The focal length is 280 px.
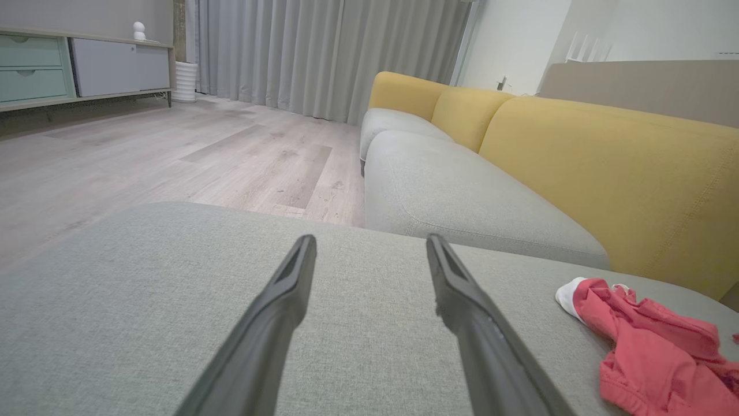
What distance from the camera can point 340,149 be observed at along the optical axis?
2.320 meters

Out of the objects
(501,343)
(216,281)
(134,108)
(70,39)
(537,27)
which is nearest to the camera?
(501,343)

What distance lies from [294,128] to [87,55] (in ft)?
4.837

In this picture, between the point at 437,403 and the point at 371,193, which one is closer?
the point at 437,403

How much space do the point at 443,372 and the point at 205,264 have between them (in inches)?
9.82

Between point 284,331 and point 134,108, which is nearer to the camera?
point 284,331

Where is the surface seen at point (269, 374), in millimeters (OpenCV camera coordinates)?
(-22, 35, 62)

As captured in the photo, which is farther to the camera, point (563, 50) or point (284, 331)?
point (563, 50)

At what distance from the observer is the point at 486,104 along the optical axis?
163.5 cm

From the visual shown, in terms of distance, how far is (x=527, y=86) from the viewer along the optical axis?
1.765 metres

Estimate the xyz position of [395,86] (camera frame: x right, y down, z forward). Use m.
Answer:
(0.249, -1.251, 2.610)

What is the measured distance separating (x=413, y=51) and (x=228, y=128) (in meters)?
2.307

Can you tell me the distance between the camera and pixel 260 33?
10.170 feet

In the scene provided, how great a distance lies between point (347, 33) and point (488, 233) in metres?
3.345

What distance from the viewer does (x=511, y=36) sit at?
2.102 metres

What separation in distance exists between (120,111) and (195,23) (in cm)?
158.7

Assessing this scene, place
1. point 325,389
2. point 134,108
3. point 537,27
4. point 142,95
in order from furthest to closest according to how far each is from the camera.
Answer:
point 142,95 → point 134,108 → point 537,27 → point 325,389

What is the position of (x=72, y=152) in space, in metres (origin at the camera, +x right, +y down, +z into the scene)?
(-1.409, -0.323, 1.270)

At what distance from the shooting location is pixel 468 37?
3042 mm

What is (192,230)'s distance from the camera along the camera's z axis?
1.136 ft

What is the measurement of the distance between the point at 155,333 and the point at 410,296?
0.225m

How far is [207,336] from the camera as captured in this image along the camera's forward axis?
0.215 metres

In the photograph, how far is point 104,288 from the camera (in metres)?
0.240
